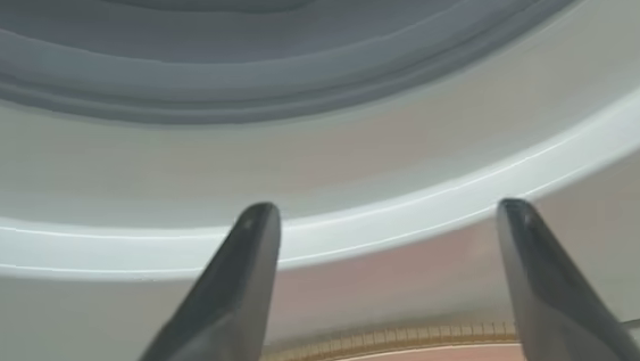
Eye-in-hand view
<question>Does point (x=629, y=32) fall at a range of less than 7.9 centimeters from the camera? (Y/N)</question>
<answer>N</answer>
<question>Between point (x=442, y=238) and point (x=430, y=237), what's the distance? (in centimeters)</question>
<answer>about 0.6 centimeters</answer>
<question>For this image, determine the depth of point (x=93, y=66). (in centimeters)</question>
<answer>about 17.9 centimeters</answer>
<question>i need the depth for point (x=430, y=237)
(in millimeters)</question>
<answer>about 242 millimeters</answer>
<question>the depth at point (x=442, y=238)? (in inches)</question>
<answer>about 9.6 inches</answer>
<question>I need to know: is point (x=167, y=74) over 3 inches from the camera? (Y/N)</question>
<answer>Y</answer>
